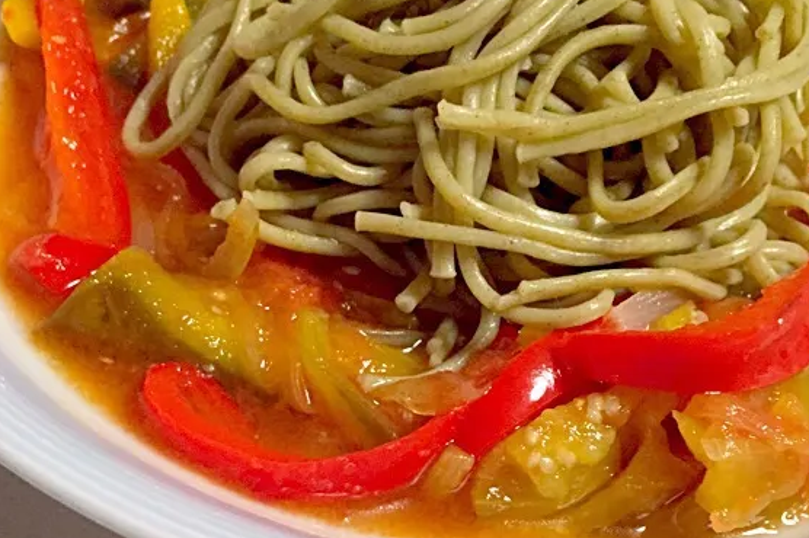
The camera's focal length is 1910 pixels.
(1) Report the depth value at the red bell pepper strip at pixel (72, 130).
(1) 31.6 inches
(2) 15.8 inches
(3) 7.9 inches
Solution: (2)
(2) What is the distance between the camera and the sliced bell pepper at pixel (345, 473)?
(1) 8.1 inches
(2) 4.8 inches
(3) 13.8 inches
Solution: (3)
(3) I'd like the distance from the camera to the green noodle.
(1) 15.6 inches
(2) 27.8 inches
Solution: (1)
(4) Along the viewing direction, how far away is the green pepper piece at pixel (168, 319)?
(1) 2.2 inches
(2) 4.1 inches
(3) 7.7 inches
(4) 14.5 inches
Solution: (4)
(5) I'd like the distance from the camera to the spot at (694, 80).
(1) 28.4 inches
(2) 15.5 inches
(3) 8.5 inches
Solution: (2)
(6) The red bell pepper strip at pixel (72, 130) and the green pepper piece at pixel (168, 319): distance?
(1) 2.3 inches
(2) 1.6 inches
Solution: (1)
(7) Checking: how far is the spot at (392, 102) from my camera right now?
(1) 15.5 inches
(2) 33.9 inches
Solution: (1)
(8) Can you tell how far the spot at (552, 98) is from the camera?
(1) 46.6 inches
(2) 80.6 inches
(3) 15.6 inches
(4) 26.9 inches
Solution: (3)
